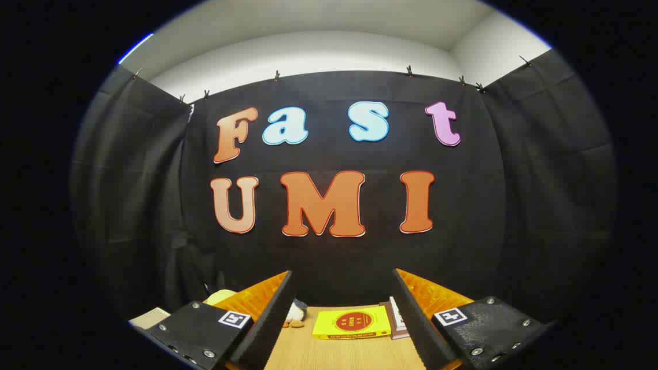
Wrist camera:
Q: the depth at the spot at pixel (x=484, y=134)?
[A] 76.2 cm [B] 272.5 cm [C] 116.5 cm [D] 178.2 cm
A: A
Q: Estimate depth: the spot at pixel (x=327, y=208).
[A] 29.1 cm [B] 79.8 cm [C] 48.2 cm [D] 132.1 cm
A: B
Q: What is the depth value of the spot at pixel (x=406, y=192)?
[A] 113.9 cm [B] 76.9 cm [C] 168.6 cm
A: B
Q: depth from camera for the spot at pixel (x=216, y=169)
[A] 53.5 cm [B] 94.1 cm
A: B
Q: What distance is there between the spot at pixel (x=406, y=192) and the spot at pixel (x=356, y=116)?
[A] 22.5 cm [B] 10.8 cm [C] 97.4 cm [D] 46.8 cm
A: D
